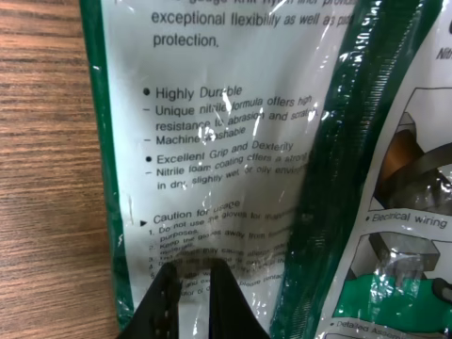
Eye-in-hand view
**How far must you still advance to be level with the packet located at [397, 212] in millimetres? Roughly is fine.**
About 10 mm

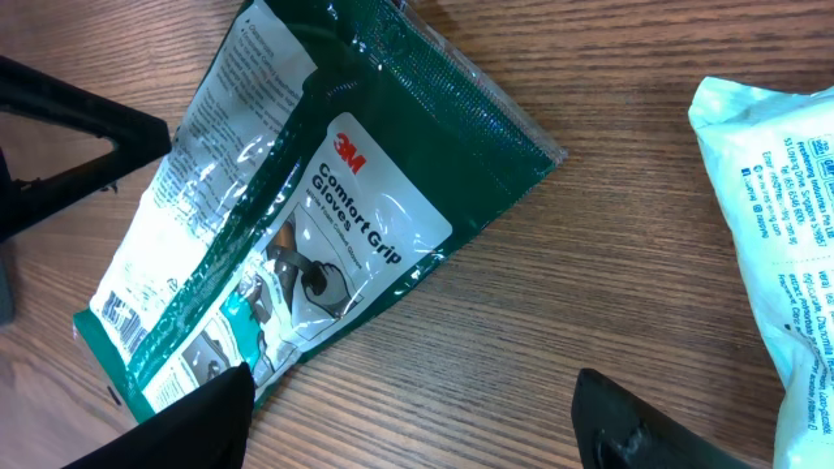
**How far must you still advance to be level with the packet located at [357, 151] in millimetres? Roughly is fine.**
About 83 mm

